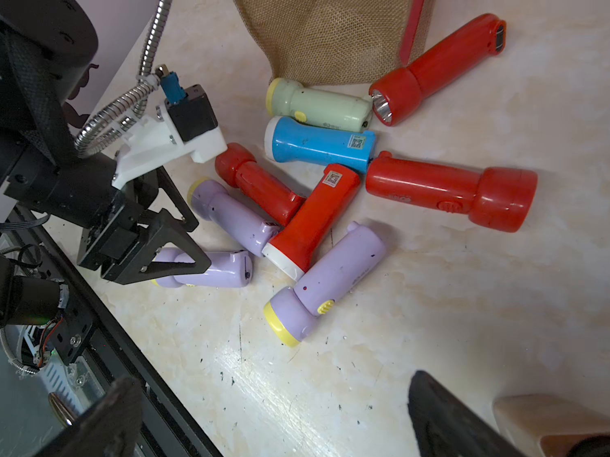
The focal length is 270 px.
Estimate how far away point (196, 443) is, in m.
0.284
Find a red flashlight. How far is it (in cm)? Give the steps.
Location: (400, 90)
Endpoints: (428, 50), (450, 82)
Apparent size = sqrt((450 - 428)**2 + (82 - 50)**2) = 39 px
Actual size ~ 3.6 cm
Depth = focal length * actual size / apparent size = 270 * 3.6 / 39 = 24.9 cm
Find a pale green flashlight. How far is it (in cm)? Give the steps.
Location: (316, 107)
Endpoints: (267, 94), (369, 119)
Apparent size = sqrt((369 - 267)**2 + (119 - 94)**2) = 105 px
Actual size ~ 12.3 cm
Depth = focal length * actual size / apparent size = 270 * 12.3 / 105 = 31.6 cm
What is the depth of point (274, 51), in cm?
34.1
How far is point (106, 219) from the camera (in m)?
0.207
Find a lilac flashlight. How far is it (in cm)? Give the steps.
Location: (294, 308)
Endpoints: (274, 331), (373, 232)
Apparent size = sqrt((373 - 274)**2 + (331 - 232)**2) = 140 px
Actual size ~ 12.0 cm
Depth = focal length * actual size / apparent size = 270 * 12.0 / 140 = 23.1 cm
